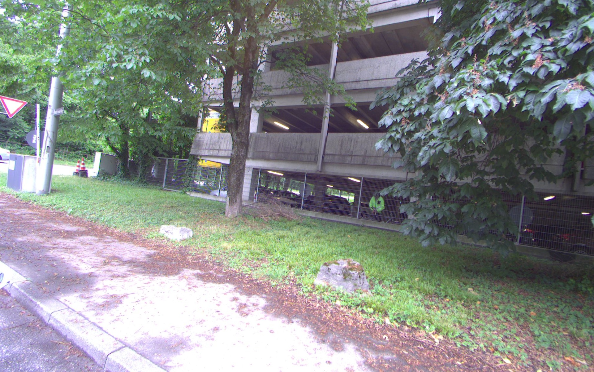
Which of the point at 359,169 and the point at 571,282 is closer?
the point at 571,282

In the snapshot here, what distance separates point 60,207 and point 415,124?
371 inches

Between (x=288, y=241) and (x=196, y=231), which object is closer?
(x=288, y=241)

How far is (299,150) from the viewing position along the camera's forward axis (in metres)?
13.1

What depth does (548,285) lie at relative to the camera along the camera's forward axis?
5.13m

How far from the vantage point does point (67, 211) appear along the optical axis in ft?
27.0

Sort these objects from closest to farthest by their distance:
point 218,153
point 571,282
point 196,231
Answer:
point 571,282 < point 196,231 < point 218,153

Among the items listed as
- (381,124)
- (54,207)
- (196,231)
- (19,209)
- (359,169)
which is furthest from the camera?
(359,169)

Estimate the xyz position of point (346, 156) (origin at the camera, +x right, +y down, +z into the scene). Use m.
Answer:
(1.87, -1.44, 11.97)

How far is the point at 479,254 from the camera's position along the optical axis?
7.43 metres

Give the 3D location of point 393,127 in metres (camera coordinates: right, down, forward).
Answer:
(1.36, -0.91, 4.36)

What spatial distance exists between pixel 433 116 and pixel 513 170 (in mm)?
2299

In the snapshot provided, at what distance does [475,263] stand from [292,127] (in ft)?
51.9

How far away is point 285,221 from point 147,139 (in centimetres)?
1296

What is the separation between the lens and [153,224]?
24.5ft

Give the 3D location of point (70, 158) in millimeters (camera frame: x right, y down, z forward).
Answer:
(-27450, -4122, 36713)

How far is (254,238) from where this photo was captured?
22.0 feet

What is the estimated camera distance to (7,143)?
31.9 meters

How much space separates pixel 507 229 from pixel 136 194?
43.4 feet

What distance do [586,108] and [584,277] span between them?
530cm

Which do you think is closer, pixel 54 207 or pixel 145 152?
pixel 54 207

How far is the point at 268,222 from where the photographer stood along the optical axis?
8.83 meters

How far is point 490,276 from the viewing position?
17.7 ft
